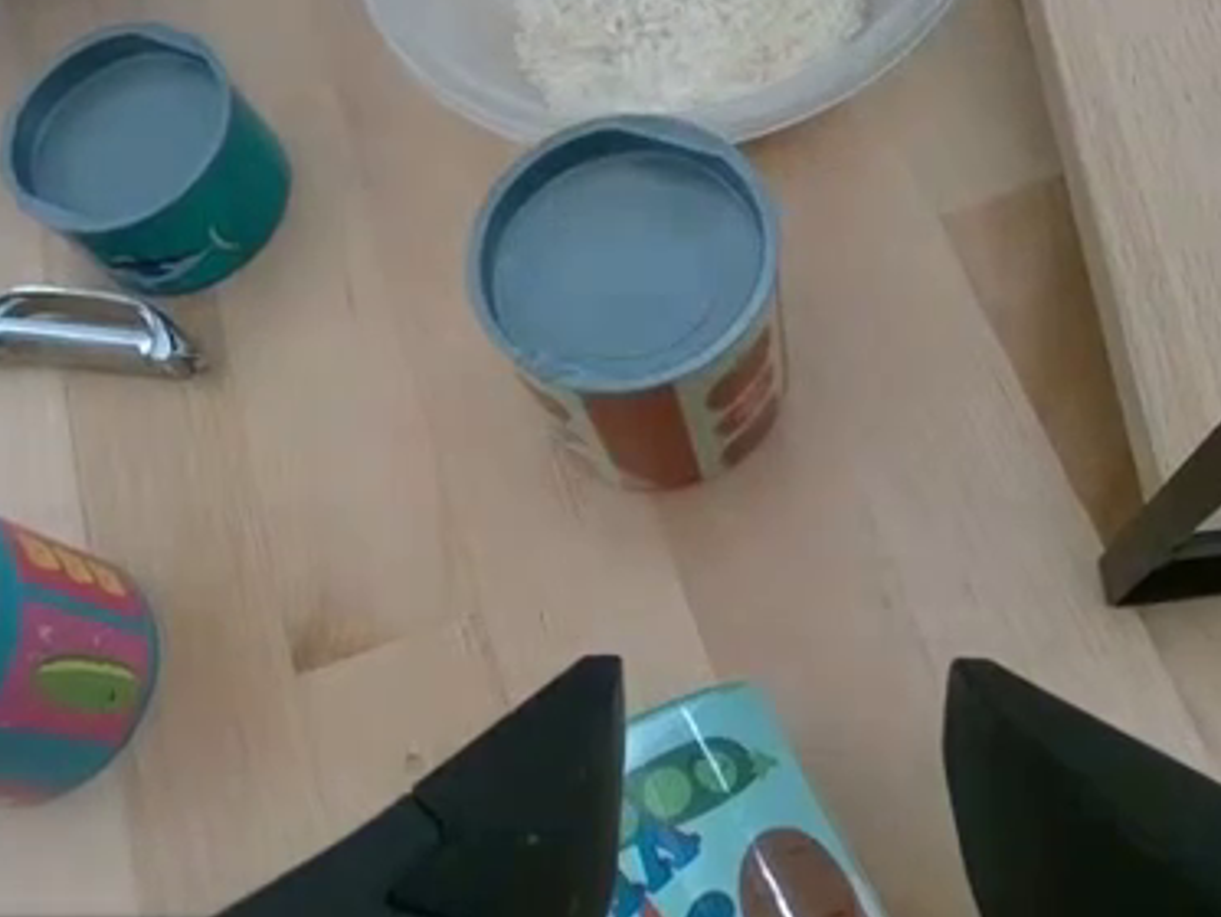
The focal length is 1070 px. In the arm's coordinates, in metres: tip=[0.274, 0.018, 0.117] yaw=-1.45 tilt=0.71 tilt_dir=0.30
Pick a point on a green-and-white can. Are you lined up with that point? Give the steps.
Green-and-white can: pixel (731, 915)
Where the gripper would land, going straight down: (835, 804)
Offset right in the picture ≈ -0.015 m
Offset up in the picture ≈ -0.021 m
Picture right, in the arm's axes = (cos(yaw), sin(yaw)) = (cos(-1.45), sin(-1.45)) = (0.121, -0.993)
Picture up, in the arm's axes = (-sin(yaw), cos(yaw)) = (0.993, 0.121)
Move = offset right · picture right + offset up · picture up = -0.015 · (0.121, -0.993) + (-0.021) · (0.993, 0.121) = (-0.023, 0.012) m
New position = tip + move = (0.274, 0.018) + (-0.023, 0.012) = (0.251, 0.030) m
Length of the move = √((-0.023)² + 0.012²) = 0.026 m
Lined up (within 0.02 m)? 0.026 ≥ 0.02, so no
